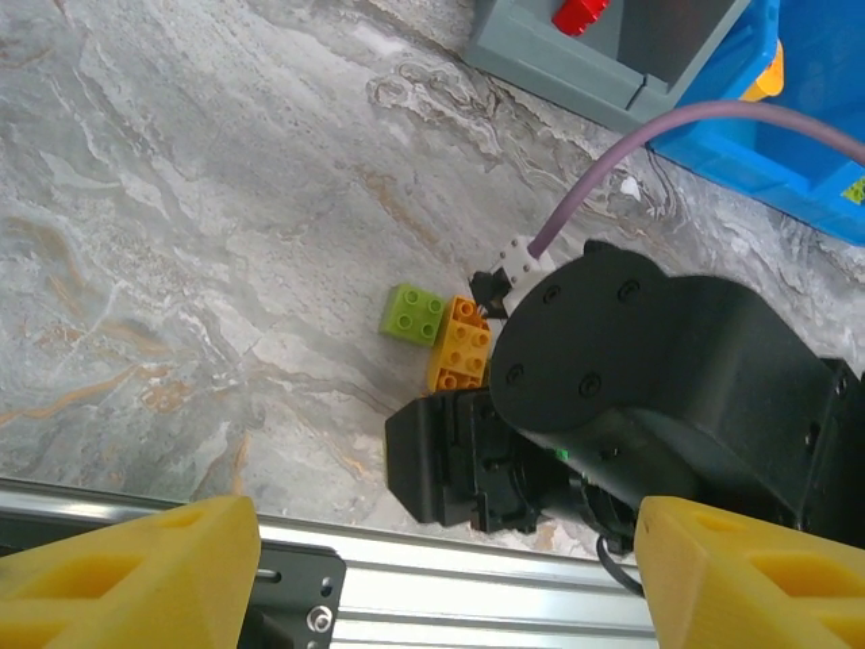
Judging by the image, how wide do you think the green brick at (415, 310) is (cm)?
about 3.5 cm
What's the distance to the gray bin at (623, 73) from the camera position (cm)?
about 35.9 cm
